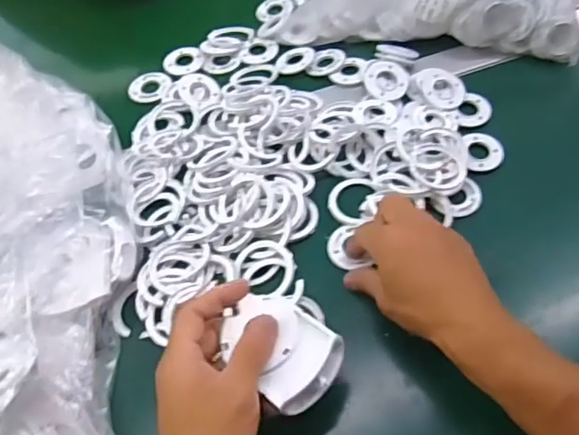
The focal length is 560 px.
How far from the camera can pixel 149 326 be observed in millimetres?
459

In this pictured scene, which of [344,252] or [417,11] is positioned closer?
[344,252]

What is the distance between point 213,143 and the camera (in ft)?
1.82

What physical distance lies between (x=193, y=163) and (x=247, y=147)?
0.170 ft

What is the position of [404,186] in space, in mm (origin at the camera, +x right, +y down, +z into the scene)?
(102, -28, 487)

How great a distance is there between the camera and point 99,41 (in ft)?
3.17

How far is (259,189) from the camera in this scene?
48.2 cm

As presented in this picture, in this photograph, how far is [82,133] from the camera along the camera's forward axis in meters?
0.55

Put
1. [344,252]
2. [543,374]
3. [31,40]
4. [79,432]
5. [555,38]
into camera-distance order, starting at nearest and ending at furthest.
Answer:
[543,374]
[79,432]
[344,252]
[555,38]
[31,40]

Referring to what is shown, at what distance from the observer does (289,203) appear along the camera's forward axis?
482 mm

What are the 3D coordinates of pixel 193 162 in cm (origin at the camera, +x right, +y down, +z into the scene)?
(-8.8, -5.3, 53.8)

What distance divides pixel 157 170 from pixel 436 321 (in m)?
0.30

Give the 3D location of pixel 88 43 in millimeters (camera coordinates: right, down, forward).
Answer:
(-334, -295, 967)

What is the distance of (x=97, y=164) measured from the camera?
54.0 cm

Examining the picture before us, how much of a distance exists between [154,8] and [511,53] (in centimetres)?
61.9

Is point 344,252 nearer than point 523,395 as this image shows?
No

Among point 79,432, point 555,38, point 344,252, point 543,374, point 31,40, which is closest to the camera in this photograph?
point 543,374

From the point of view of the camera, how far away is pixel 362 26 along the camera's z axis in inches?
23.77

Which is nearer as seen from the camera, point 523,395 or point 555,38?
point 523,395

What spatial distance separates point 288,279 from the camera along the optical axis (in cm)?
45.9

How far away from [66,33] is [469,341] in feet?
2.82

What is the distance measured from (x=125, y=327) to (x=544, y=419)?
1.042 feet

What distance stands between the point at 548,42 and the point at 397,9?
165mm
